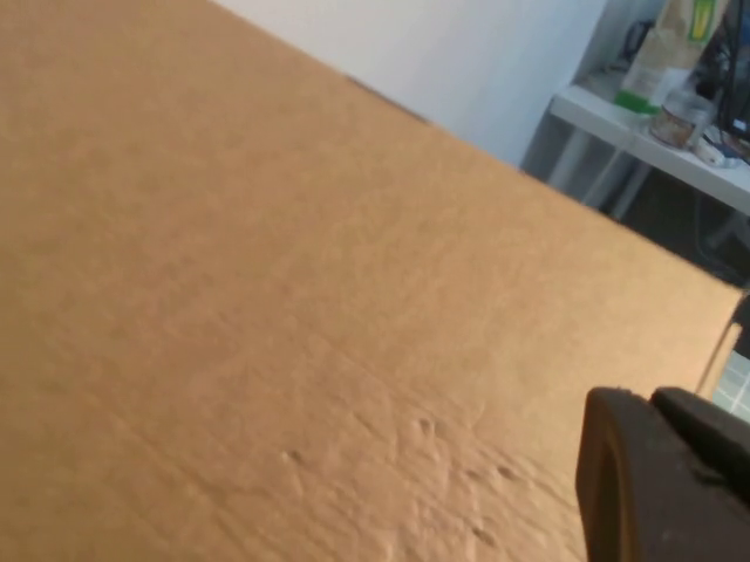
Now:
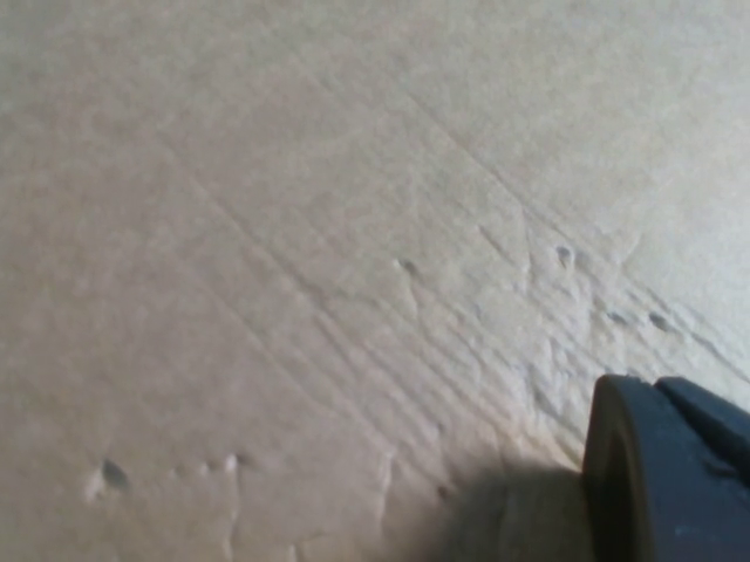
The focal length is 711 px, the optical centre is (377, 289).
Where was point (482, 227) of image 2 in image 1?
[356, 413]
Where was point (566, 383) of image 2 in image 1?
[432, 536]
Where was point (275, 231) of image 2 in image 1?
[184, 445]
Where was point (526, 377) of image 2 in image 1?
[398, 535]
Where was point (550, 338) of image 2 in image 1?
[416, 499]
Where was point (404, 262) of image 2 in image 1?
[292, 453]
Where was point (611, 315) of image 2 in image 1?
[466, 472]
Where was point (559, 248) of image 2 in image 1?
[421, 421]
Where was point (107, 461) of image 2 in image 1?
out of view
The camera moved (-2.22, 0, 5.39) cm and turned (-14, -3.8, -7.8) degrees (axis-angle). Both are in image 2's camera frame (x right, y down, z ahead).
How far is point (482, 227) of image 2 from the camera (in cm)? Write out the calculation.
Match in image 1: (356, 413)
Lens distortion: small
Without the rotation = (356, 413) rotated by (14, 3.8, 7.8) degrees = (399, 238)
Shift in x = 399 − 482 = -83 px
Pixels from centre = 399 − 377 = 22 px
Depth = (focal length × move right − pixels from centre × move ahead) / shift = (711 × (-2.22) − 22 × 5.39) / (-83) = (-1578.42 − 118.58) / (-83) = -1697 / (-83) = 20.4 cm
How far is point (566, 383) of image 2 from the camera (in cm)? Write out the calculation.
Match in image 1: (432, 536)
Lens distortion: small
Without the rotation = (432, 536) rotated by (14, 3.8, 7.8) degrees = (455, 362)
Shift in x = 455 − 566 = -111 px
Pixels from centre = 455 − 377 = 78 px
Depth = (focal length × move right − pixels from centre × move ahead) / shift = (711 × (-2.22) − 78 × 5.39) / (-111) = (-1578.42 − 420.42) / (-111) = -1998.84 / (-111) = 18.0 cm
